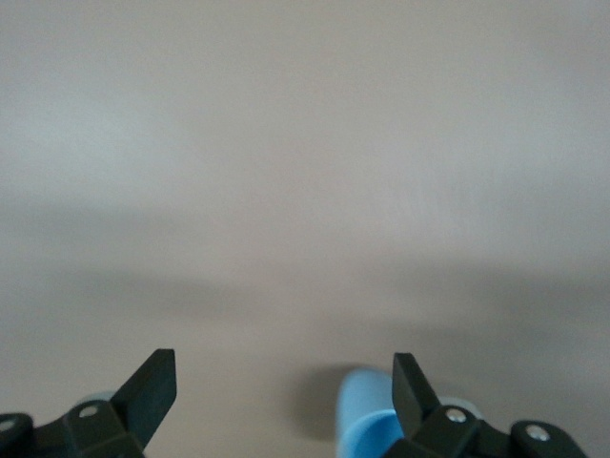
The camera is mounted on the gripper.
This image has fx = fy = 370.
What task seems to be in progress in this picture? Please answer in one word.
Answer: Grasping
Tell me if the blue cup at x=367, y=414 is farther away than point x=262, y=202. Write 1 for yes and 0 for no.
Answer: 0
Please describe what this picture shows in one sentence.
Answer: The picture shows two black gripper fingers at the bottom edge, with a light blue, cup-like object beside the right finger, against a plain, pale surface with soft shadows.
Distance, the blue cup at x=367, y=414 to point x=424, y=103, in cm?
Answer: ~28.7 cm.
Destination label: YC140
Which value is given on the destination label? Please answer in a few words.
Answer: YC140
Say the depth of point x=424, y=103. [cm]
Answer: ~36.4 cm.
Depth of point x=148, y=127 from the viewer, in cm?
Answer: ~35.7 cm.
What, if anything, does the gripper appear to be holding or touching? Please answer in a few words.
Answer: Possibly a light blue, cup-like object.
